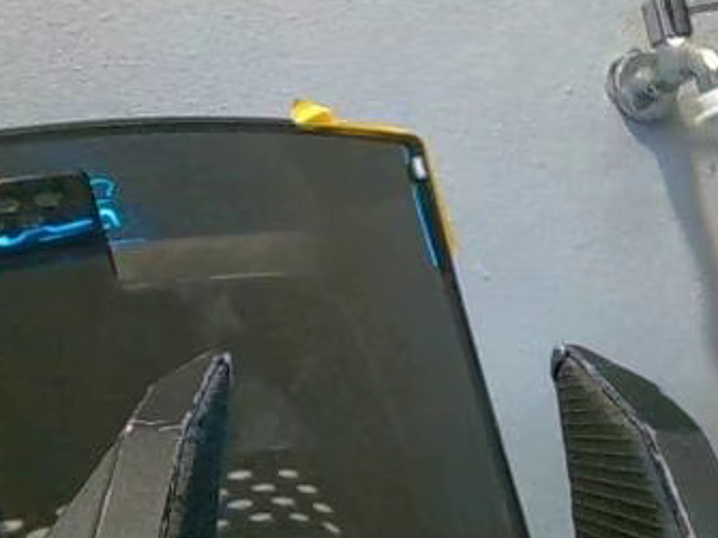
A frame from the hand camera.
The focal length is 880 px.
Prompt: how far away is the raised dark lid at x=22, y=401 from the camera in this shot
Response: about 0.309 metres

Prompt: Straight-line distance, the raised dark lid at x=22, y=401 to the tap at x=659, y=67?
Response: about 0.480 metres

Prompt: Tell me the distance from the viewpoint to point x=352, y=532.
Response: about 0.353 metres

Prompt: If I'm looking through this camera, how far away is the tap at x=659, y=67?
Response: about 0.606 metres

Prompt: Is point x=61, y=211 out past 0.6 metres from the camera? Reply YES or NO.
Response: NO

